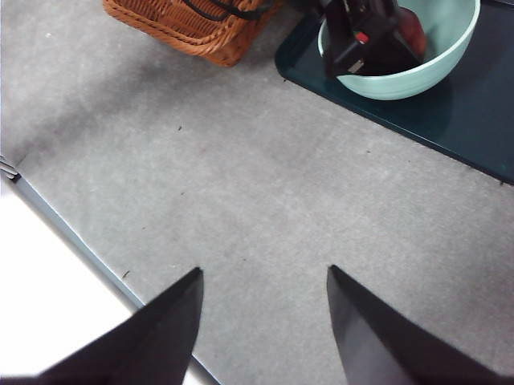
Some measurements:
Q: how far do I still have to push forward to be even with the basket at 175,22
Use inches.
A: around 15.3 inches
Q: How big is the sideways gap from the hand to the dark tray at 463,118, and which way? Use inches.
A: right 6.5 inches
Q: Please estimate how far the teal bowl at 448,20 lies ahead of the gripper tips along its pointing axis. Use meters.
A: around 0.226 meters
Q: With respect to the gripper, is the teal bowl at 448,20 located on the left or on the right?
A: right
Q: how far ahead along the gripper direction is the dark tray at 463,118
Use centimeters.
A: around 20.0 centimeters
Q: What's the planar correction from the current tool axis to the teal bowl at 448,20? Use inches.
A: right 6.0 inches; up 3.8 inches
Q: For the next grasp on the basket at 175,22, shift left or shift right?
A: left
